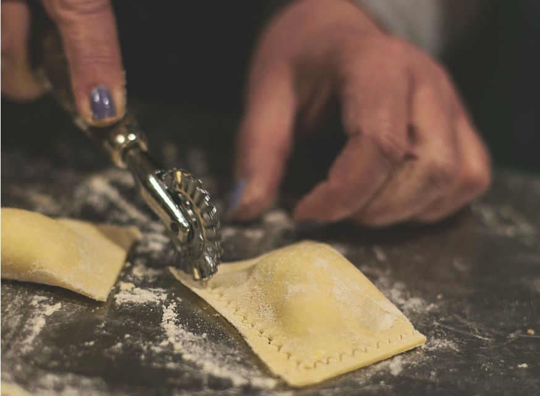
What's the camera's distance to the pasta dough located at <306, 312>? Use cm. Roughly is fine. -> It's roughly 26 centimeters from the lens.
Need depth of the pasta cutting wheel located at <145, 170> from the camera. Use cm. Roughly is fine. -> The depth is 29 centimeters.
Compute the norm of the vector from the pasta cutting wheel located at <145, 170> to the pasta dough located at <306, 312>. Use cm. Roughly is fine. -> Approximately 7 centimeters.
